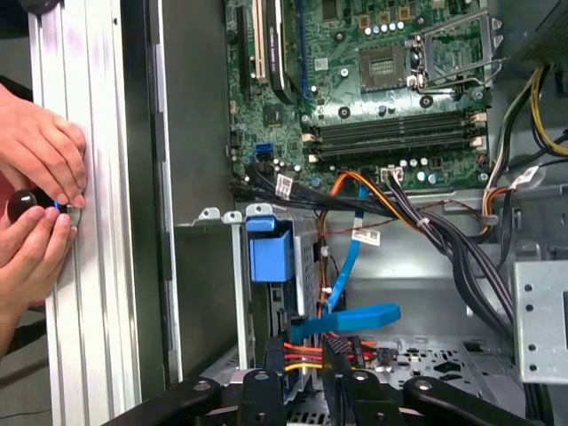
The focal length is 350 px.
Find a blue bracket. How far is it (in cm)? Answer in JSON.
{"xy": [379, 315], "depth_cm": 18.3}
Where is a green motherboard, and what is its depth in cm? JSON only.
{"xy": [350, 64], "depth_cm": 34.2}
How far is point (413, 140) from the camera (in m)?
0.316
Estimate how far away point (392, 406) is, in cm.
9.3
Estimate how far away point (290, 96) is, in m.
0.313
